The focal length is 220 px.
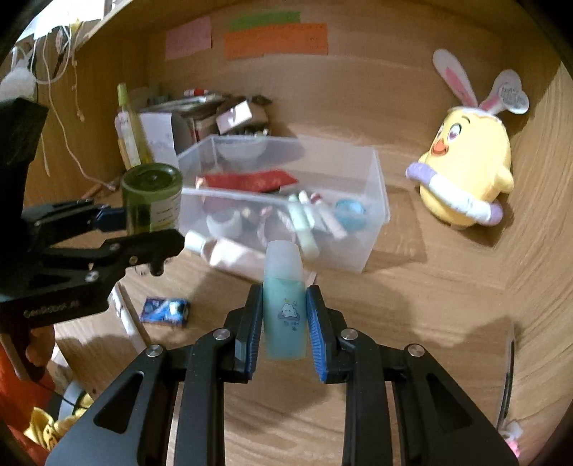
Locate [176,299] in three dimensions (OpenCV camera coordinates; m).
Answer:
(-0.100, 0.057, 0.185)

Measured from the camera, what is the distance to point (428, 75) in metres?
0.225

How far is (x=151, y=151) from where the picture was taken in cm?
36.5

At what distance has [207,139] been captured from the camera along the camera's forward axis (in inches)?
12.10

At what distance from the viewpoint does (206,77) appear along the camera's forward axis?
0.365m

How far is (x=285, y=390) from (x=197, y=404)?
11.3 cm

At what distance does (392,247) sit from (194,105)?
36.9 centimetres

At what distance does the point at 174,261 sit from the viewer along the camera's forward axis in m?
0.229

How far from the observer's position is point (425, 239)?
0.794 feet

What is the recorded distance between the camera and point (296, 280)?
4.75 inches

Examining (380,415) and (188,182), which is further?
(188,182)

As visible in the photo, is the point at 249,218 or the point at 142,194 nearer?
the point at 142,194

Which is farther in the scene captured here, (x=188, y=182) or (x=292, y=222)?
(x=188, y=182)

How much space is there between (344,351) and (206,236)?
0.685 feet

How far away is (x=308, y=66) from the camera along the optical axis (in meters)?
0.299

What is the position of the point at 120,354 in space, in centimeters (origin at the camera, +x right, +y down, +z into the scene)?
(-15.1, 10.8, 14.2)

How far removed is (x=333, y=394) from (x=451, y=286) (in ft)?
0.563
